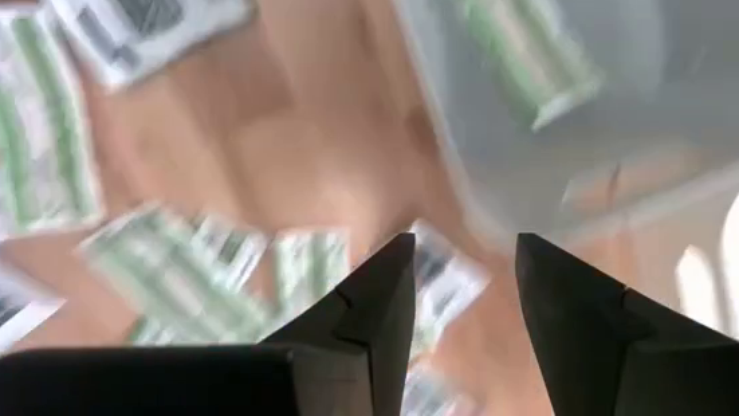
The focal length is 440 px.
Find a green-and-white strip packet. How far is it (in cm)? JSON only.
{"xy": [44, 189], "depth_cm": 17.7}
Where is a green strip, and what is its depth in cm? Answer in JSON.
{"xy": [61, 108], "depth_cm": 17.2}
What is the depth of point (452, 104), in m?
0.201
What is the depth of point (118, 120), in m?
0.178
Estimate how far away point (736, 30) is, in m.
0.166
